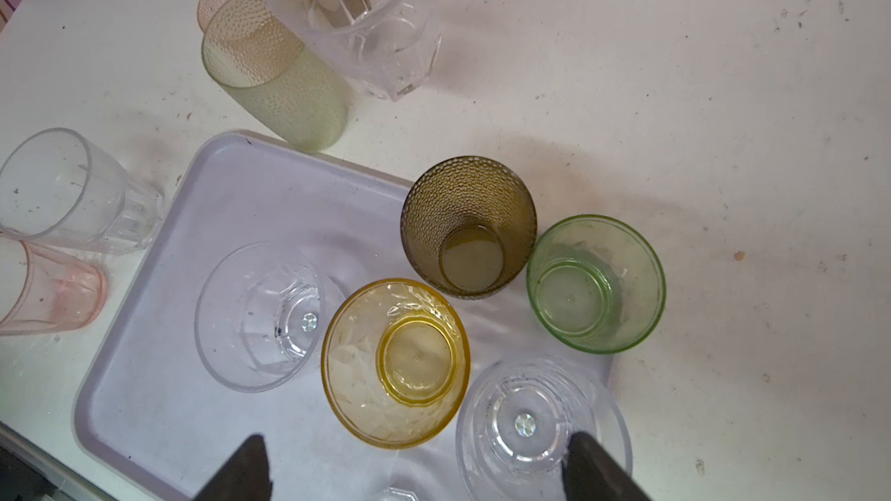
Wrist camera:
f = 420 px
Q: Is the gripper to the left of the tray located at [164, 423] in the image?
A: No.
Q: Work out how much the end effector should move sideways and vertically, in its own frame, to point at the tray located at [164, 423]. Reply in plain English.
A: To line the gripper up with the tray located at [164, 423] in its own frame, it should move 19.1 centimeters left and 20.1 centimeters down.
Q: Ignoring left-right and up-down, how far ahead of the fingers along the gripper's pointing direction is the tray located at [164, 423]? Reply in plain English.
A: To be level with the tray located at [164, 423], the gripper must still advance 17.1 centimeters.
